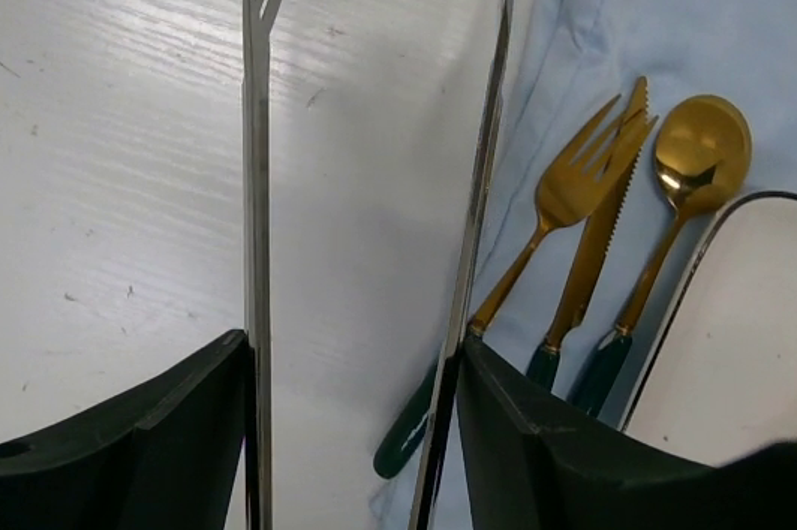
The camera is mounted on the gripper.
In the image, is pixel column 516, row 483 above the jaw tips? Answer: No.
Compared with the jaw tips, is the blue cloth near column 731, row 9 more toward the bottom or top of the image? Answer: The blue cloth near column 731, row 9 is closer to the top edge than the jaw tips.
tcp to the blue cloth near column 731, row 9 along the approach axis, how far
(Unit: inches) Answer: Looking down the gripper's axis, the fingertips are behind the blue cloth near column 731, row 9 by 5.4 in.
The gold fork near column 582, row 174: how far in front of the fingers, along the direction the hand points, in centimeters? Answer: The approach depth from the fingertips to the gold fork near column 582, row 174 is about 9.7 cm.
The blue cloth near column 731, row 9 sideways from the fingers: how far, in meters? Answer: For the fingers to line up with the blue cloth near column 731, row 9, the hand should shift 0.139 m right.
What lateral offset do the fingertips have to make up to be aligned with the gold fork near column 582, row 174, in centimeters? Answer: Lining my fingers up with the gold fork near column 582, row 174 takes a sideways move of 8.6 cm right.
